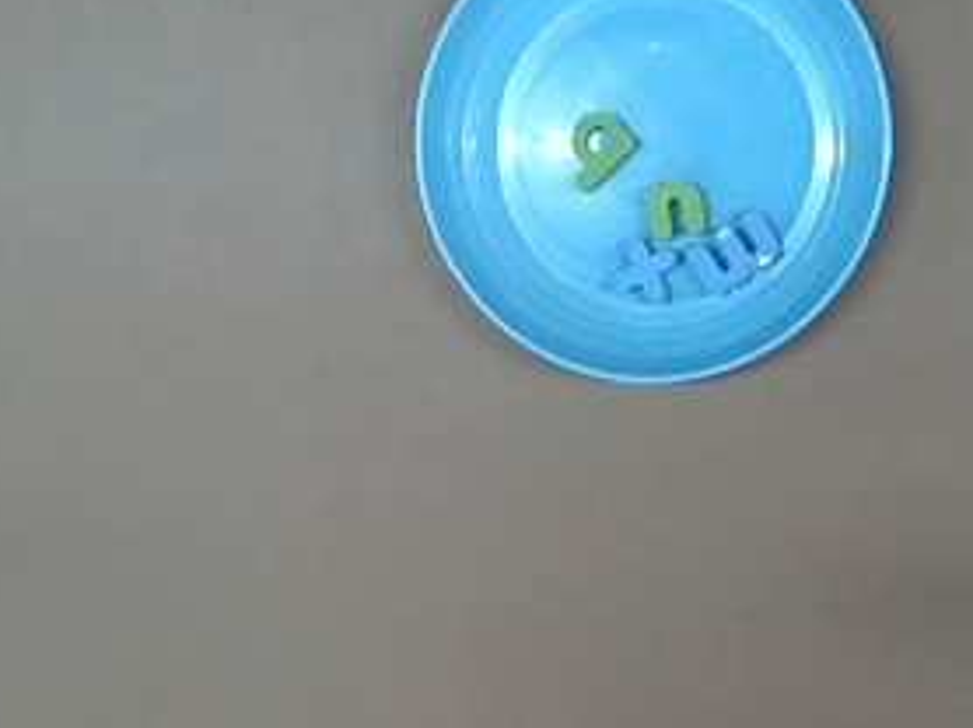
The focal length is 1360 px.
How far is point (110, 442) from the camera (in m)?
0.629
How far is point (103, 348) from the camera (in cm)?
62.1
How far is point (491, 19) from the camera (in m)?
0.569
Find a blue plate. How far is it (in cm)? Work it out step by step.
Location: (652, 131)
Edges: (418, 138), (890, 138)
Size in the image = 890 − 418 = 472 px
Physical size ≈ 19.8 cm
Distance = focal length × physical size ÷ size in the image = 1360 × 19.8 ÷ 472 = 57.1 cm
